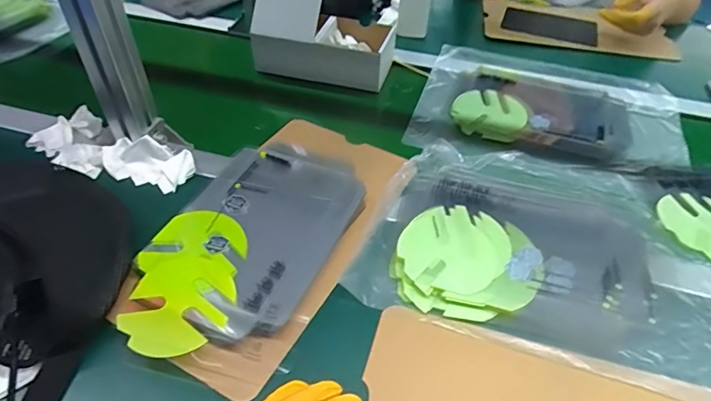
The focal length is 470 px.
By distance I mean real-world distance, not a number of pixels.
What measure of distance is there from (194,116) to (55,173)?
0.32 metres

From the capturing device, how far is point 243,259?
1.502ft

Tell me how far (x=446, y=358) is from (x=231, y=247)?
0.748 ft

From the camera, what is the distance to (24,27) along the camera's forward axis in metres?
0.83

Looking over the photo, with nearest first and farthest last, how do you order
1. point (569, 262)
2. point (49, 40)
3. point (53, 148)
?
point (569, 262), point (53, 148), point (49, 40)

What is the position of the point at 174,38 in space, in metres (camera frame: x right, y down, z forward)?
(-0.344, -0.309, 0.895)

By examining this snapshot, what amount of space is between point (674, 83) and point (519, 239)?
51.8 centimetres

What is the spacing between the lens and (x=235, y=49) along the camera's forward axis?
1.10m

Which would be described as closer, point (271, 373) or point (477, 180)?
point (271, 373)

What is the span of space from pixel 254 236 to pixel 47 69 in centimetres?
55.8

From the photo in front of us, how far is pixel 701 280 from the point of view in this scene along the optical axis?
46.7cm

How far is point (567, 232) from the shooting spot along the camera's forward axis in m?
0.49

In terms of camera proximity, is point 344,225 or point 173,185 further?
point 173,185

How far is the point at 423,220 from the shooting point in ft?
1.63

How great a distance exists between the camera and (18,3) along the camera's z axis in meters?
0.83

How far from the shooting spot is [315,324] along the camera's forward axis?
1.397 feet

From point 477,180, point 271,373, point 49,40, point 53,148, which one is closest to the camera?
point 271,373

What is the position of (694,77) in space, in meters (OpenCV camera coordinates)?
(0.568, -0.206, 0.778)

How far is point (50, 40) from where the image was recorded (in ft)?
2.77

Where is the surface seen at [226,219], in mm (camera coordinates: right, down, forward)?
(-132, 19, 482)

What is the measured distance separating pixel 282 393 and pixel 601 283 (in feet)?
1.02

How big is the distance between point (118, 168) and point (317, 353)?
1.150 feet

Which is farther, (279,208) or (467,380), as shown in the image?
(279,208)
